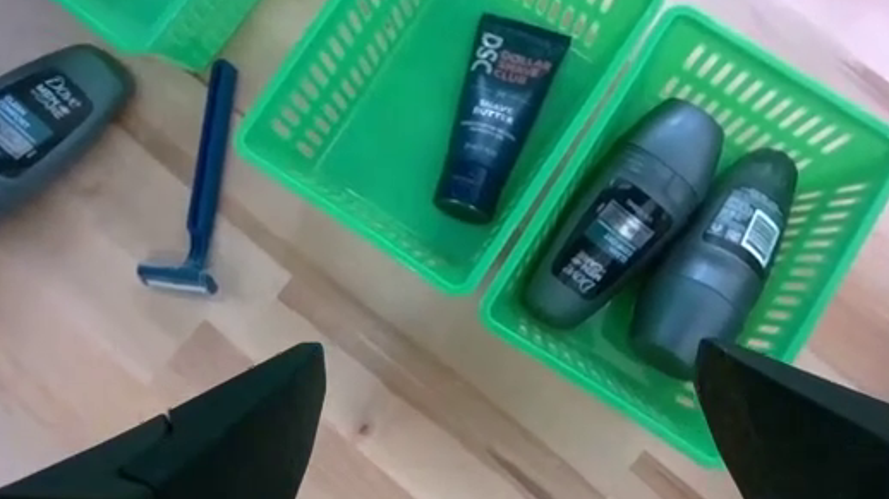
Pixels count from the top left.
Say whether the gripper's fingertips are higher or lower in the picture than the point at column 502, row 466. Higher
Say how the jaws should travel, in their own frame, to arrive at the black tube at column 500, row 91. Right: 0.1 in; up: 1.8 in; forward: 7.0 in
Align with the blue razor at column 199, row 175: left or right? Left
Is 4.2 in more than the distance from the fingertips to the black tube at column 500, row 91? No
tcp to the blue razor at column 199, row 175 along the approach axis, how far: 6.8 in
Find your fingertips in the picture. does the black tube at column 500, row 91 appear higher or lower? Higher
